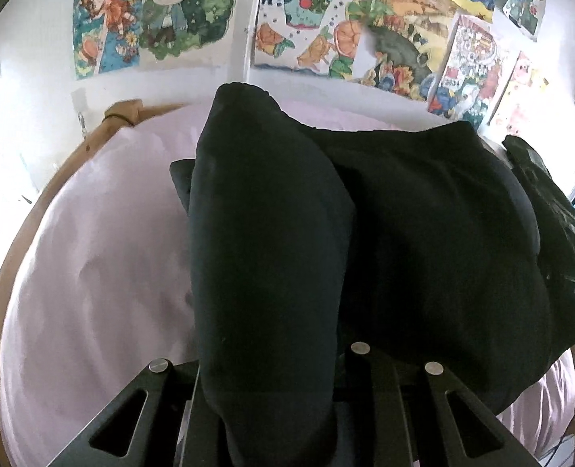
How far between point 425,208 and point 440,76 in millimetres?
697

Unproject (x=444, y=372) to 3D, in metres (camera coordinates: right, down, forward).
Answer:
(0.051, 0.046, 0.060)

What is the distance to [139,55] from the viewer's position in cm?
41.7

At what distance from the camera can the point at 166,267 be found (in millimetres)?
207

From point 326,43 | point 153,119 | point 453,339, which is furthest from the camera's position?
point 326,43

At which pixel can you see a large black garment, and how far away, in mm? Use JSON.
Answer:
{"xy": [415, 245], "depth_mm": 111}

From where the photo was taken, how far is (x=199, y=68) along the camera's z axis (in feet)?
1.58

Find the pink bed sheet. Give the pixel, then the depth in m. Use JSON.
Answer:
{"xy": [92, 265], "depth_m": 0.181}

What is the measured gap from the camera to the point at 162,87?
0.50 meters

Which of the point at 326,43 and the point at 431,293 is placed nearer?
the point at 431,293

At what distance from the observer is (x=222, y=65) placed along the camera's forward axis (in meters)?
0.49

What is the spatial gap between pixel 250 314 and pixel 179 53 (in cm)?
64.6

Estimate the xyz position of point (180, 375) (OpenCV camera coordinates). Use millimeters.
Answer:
(-38, 50, 71)

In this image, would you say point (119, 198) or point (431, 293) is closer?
point (431, 293)

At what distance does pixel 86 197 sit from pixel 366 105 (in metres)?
0.67

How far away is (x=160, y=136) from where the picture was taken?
1.134 feet

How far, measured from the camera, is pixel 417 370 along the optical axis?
0.220ft

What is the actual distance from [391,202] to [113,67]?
28.90 inches

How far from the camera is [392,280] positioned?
0.11 m
